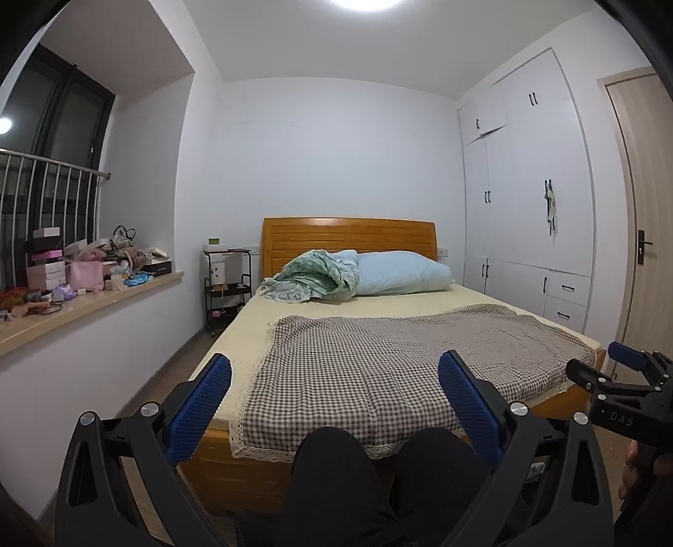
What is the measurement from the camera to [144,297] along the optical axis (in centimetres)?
121.4

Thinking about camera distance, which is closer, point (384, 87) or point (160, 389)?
point (160, 389)

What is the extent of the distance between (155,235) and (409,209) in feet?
7.79

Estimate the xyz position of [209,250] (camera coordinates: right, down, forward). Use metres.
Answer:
(-1.050, -0.278, 2.016)

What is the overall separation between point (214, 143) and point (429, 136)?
232.5 cm

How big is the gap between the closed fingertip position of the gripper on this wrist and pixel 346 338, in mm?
912

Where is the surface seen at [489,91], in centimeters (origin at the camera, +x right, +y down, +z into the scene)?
(159.4, -196.6, 172.1)

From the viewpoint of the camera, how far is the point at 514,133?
1.58 m

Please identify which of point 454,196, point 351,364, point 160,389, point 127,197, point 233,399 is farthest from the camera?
point 454,196

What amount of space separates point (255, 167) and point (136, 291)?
1684mm

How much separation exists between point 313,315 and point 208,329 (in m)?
1.34

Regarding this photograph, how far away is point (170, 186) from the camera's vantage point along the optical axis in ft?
4.99

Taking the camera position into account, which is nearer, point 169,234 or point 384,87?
point 169,234

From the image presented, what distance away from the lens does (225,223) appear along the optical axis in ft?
7.56

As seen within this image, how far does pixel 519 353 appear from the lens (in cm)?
78.5

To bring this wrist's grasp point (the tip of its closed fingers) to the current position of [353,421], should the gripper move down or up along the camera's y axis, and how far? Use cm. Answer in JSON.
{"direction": "down", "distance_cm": 27.8}

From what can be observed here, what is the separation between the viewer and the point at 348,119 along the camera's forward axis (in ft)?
7.62

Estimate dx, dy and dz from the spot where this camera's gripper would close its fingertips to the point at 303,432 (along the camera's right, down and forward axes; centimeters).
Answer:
(-6.5, 28.9, 36.5)

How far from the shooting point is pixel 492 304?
1.33m

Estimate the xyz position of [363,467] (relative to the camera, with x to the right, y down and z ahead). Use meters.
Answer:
(0.050, 0.306, 0.351)

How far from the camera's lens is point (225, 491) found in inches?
19.28

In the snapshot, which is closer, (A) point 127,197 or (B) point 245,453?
(B) point 245,453

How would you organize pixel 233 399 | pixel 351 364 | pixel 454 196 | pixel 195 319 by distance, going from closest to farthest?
1. pixel 233 399
2. pixel 351 364
3. pixel 195 319
4. pixel 454 196

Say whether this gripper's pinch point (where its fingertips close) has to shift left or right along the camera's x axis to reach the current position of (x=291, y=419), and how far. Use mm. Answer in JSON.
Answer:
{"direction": "left", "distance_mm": 93}

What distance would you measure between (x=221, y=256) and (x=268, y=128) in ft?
4.48

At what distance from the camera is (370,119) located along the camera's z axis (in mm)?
2349

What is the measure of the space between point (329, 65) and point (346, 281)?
2.28 meters
